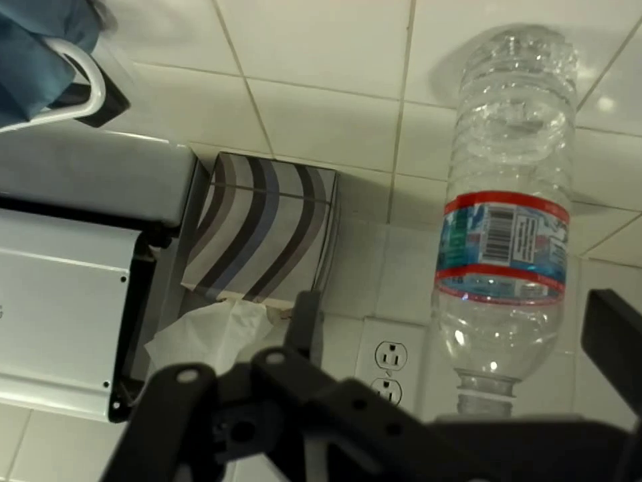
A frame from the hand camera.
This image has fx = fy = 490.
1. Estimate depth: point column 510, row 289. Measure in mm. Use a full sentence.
Point column 510, row 289 appears at a camera distance of 208 millimetres.
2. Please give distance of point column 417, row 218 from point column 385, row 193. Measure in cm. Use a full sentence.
The actual distance between point column 417, row 218 and point column 385, row 193 is close to 6.9 centimetres.
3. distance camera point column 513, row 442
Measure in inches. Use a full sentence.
The camera sees point column 513, row 442 at a depth of 3.4 inches.
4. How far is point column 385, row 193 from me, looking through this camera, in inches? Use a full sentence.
In camera coordinates, point column 385, row 193 has a depth of 19.1 inches.
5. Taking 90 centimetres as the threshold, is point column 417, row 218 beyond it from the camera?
no
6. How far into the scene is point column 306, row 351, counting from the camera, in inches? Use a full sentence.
From where the picture was taken, point column 306, row 351 is about 4.8 inches away.
